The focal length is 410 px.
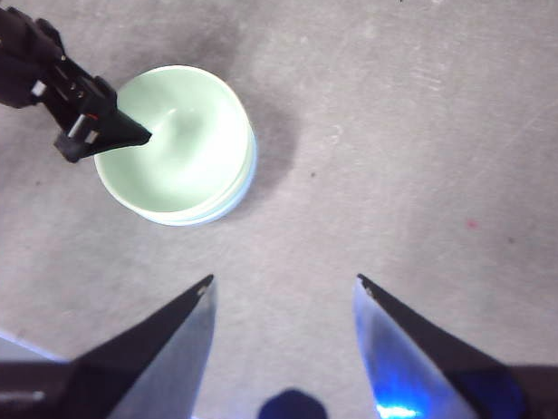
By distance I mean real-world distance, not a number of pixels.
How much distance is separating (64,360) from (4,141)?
25.8 cm

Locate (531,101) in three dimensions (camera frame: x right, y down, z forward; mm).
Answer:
(260, -112, 418)

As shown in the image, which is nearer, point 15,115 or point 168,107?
point 168,107

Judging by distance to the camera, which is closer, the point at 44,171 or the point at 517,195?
the point at 517,195

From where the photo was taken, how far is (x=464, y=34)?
0.451 meters

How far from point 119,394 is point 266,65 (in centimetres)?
44.2

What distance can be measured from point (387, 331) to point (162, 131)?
0.359 meters

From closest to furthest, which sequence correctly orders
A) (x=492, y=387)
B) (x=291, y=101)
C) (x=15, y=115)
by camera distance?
(x=492, y=387) < (x=291, y=101) < (x=15, y=115)

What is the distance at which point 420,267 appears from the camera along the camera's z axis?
0.380 meters

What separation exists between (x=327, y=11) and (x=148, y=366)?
1.600ft

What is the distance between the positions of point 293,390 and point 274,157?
0.737ft

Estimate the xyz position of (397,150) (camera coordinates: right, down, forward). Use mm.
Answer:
(121, -61, 416)

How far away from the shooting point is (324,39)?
0.469m

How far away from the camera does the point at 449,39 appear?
451 mm

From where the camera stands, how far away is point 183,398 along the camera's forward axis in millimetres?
101

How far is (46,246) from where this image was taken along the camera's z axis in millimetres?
426

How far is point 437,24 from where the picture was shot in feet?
1.505

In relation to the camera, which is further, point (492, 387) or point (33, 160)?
point (33, 160)

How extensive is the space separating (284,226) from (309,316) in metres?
0.089

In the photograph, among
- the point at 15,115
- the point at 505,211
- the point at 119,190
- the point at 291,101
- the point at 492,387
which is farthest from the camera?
the point at 15,115

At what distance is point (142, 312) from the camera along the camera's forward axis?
15.55 inches

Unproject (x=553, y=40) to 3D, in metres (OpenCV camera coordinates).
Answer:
(0.297, -0.184, 0.437)

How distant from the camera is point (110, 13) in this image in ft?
1.680
